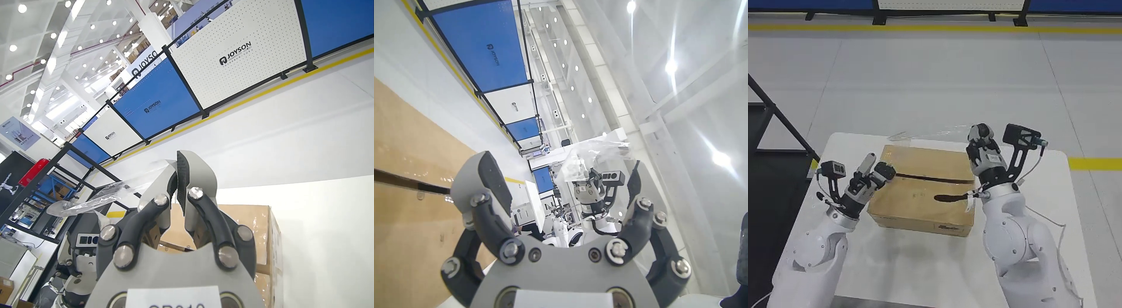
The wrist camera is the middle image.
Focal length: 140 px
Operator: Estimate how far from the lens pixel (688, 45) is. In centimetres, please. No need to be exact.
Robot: 498 cm
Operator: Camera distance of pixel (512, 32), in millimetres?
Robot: 1925 mm
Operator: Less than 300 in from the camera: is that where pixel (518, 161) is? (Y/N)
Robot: Y
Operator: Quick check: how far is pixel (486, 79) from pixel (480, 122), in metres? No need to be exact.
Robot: 0.77 m
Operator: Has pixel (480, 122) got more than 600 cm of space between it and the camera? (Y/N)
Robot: N
